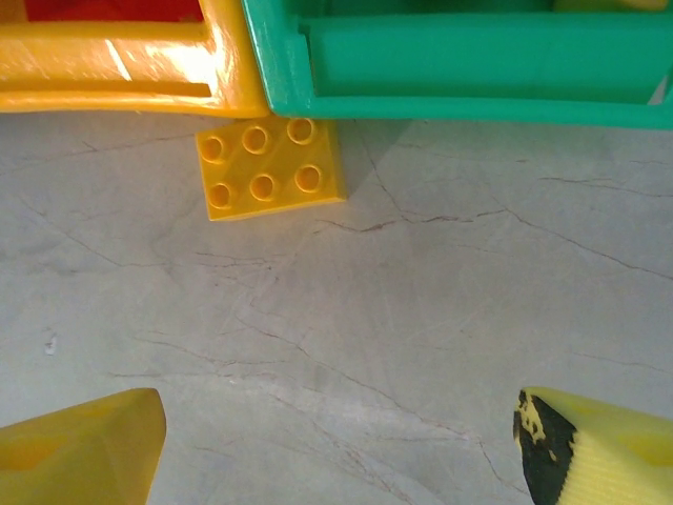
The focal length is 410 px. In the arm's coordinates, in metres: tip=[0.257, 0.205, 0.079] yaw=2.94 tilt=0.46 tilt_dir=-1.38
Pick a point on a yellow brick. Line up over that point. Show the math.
Yellow brick: pixel (271, 167)
Spot straight below the gripper: (370, 339)
Offset right in the image ≈ -0.030 m
Offset up in the image ≈ 0.063 m
Image right, in the arm's axes = (cos(yaw), sin(yaw)) = (cos(2.94), sin(2.94)) = (-0.980, 0.200)
Image up, in the arm's axes = (-sin(yaw), cos(yaw)) = (-0.200, -0.980)
Move = offset right × image right + offset up × image up = -0.030 × (-0.980, 0.200) + 0.063 × (-0.200, -0.980) = (0.017, -0.068) m
New position = tip + move = (0.257, 0.205) + (0.017, -0.068) = (0.274, 0.137) m
Length of the move = √(0.017² + (-0.068)²) = 0.070 m
Already lined up (within 0.02 m)? 0.070 ≥ 0.02, so no
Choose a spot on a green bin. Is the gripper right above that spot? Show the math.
Green bin: pixel (473, 63)
Spot straight below the gripper: (370, 339)
Offset right in the image ≈ 0.032 m
Offset up in the image ≈ 0.083 m
Image right, in the arm's axes = (cos(yaw), sin(yaw)) = (cos(2.94), sin(2.94)) = (-0.980, 0.200)
Image up, in the arm's axes = (-sin(yaw), cos(yaw)) = (-0.200, -0.980)
Move = offset right × image right + offset up × image up = 0.032 × (-0.980, 0.200) + 0.083 × (-0.200, -0.980) = (-0.048, -0.075) m
New position = tip + move = (0.257, 0.205) + (-0.048, -0.075) = (0.209, 0.130) m
Length of the move = √((-0.048)² + (-0.075)²) = 0.089 m
Lined up (within 0.02 m)? 0.089 ≥ 0.02, so no
